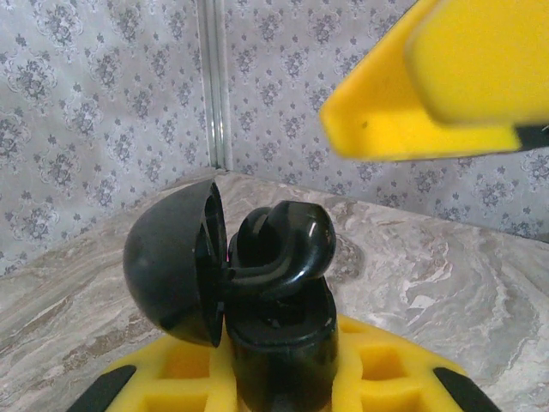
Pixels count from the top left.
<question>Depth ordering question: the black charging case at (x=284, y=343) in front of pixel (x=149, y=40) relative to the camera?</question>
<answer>Yep.</answer>
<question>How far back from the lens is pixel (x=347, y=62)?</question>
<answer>24.7 inches.</answer>
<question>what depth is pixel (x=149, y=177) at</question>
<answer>26.4 inches.</answer>
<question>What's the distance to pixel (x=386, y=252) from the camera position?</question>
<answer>19.7 inches.</answer>
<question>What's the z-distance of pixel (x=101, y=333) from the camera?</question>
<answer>14.2 inches.</answer>
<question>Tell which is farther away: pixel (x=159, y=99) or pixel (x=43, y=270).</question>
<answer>Pixel (x=159, y=99).</answer>
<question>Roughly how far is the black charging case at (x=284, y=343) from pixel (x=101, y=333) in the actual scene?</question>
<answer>15.0 inches.</answer>
